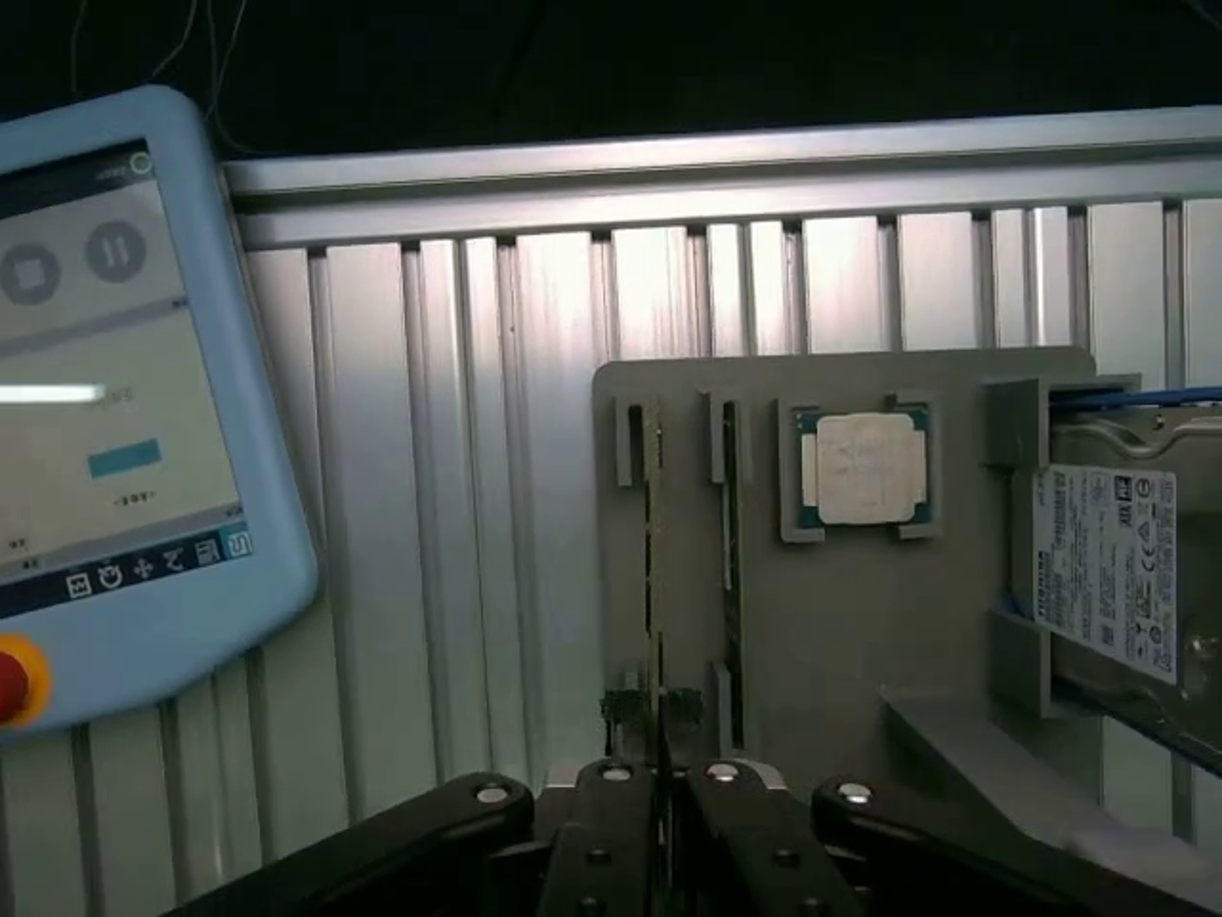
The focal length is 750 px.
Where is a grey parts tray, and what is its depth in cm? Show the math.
Location: (787, 616)
Edge pixels: (604, 580), (1004, 567)
Size in pixels = √((1004 − 604)² + (580 − 567)²) = 400 px
True size ≈ 16.6 cm
Depth = focal length × true size / size in pixels = 750 × 16.6 / 400 = 31.1 cm
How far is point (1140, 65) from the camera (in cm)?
109.4
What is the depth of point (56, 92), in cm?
113.9
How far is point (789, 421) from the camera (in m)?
0.298
